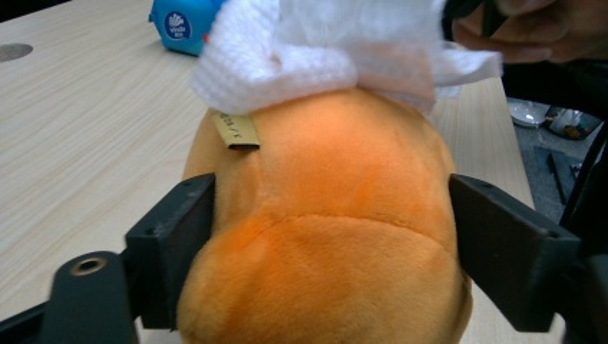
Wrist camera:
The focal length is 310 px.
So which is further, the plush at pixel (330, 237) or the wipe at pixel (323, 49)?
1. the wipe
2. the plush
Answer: 1. the wipe
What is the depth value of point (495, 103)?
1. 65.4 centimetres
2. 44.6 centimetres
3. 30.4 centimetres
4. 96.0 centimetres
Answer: 3. 30.4 centimetres
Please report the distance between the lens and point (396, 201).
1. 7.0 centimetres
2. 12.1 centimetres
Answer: 1. 7.0 centimetres
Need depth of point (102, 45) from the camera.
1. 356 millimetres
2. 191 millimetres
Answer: 1. 356 millimetres
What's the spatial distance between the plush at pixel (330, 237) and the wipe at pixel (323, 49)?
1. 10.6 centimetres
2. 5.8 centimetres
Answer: 2. 5.8 centimetres
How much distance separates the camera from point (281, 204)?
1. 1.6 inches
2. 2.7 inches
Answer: 2. 2.7 inches
